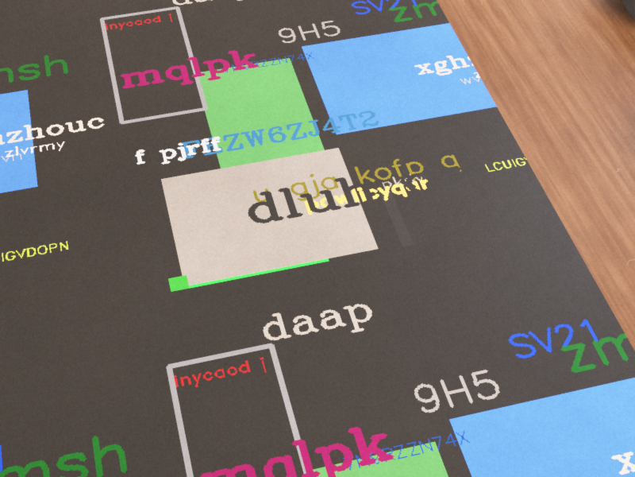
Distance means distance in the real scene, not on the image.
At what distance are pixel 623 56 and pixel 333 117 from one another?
0.436 feet

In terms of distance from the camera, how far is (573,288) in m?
0.260

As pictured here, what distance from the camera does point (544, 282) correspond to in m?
0.262

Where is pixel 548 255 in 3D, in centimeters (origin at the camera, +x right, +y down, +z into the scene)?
(6.0, 0.4, 26.8)

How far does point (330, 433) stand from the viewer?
0.762 ft

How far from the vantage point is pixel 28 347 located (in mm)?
248

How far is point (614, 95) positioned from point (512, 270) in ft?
0.414

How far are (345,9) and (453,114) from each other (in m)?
0.060

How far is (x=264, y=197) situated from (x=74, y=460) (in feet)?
0.294

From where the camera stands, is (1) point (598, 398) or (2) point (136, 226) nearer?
(1) point (598, 398)

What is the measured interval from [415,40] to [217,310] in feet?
0.399

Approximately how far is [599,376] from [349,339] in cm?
5.9

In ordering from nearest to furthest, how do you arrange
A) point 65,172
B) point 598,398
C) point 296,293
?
point 598,398, point 296,293, point 65,172

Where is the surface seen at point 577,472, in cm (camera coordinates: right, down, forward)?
(5.7, 5.1, 22.6)

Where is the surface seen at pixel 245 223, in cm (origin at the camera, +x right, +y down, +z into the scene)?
(-1.9, -0.4, 27.5)

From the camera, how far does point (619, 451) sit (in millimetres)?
229

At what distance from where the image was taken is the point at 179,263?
0.872ft

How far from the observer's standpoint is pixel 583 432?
0.762 ft

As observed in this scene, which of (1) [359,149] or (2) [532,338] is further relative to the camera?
(1) [359,149]

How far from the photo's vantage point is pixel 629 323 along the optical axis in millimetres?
295

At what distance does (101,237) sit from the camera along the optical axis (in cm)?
27.2

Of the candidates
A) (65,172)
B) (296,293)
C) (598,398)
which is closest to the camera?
(598,398)
